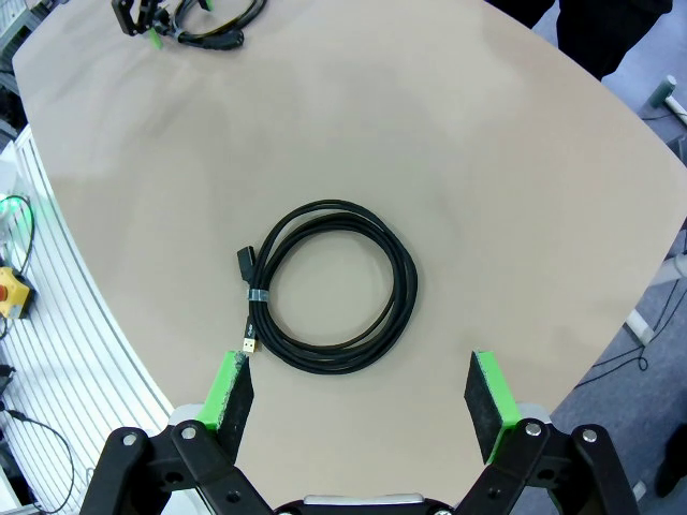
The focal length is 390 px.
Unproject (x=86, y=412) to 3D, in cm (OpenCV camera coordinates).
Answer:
(-44.6, 24.9, 53.6)

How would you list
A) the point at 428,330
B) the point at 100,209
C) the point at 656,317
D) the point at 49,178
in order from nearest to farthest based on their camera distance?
the point at 428,330 → the point at 100,209 → the point at 49,178 → the point at 656,317

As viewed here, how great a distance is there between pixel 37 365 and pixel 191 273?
0.51 meters

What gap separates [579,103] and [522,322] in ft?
0.84

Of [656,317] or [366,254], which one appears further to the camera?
[656,317]

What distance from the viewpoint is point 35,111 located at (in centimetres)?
50.2

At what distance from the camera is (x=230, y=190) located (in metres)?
0.40

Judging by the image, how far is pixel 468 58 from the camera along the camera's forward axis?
0.39 m

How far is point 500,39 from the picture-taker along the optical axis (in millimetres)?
385

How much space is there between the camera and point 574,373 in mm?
309

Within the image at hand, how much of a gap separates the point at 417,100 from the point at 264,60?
0.640 feet

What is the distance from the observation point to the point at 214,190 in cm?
39.9

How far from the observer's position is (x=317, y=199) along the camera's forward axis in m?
0.38

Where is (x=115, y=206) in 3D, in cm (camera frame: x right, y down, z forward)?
(-28.3, -7.6, 42.0)

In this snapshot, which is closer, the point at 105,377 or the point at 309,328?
the point at 309,328

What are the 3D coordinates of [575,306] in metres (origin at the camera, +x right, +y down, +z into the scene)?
(0.216, 0.036, 0.321)

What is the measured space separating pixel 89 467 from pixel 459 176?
72.7cm

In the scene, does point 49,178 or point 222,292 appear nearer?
point 222,292

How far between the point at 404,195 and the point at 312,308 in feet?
0.45

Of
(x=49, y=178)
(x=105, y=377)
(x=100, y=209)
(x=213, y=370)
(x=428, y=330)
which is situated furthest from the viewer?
(x=105, y=377)

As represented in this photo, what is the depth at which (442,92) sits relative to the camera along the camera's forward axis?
0.38 metres

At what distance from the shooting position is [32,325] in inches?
23.22

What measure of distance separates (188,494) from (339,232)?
1.426 feet
